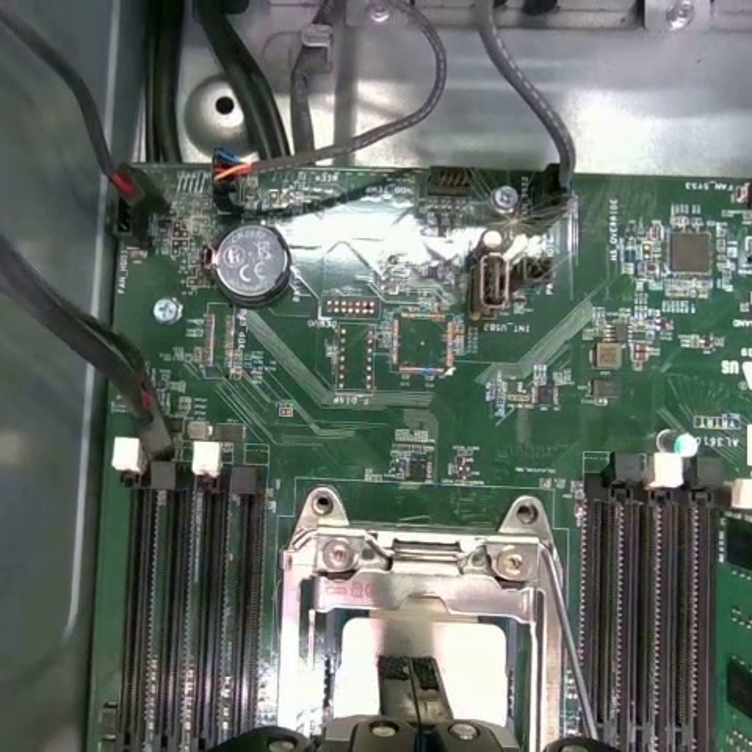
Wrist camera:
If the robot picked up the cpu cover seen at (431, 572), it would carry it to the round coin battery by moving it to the left in the frame.
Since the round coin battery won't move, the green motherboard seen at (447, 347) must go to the left in the image to meet it.
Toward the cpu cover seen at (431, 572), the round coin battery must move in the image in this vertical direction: down.
